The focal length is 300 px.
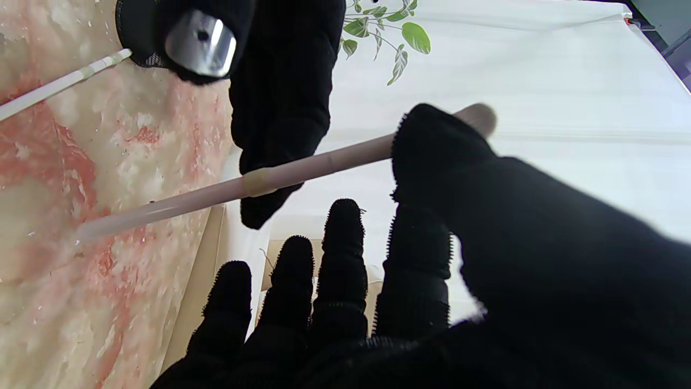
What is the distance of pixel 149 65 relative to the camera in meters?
0.344

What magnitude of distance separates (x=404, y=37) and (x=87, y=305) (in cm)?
93.7

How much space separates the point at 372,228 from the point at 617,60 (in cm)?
95.6

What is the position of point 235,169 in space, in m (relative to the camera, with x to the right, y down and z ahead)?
(-0.216, -0.051, 0.638)

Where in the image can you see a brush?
[259, 181]

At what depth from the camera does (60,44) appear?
24.2 cm

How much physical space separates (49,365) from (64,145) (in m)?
0.207

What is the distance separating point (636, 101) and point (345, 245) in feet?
3.628

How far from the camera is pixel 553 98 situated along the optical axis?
814 mm

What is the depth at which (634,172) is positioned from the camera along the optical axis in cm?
70.8

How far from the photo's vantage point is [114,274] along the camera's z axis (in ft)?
1.126

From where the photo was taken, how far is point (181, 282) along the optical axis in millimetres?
504

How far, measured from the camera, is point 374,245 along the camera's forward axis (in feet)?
1.960

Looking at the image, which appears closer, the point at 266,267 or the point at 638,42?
the point at 266,267

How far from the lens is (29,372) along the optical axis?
0.252m

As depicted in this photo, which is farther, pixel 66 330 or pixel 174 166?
pixel 174 166

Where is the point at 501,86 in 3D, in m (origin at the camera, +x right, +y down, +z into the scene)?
(0.465, -0.300, 0.825)

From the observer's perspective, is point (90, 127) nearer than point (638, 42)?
Yes
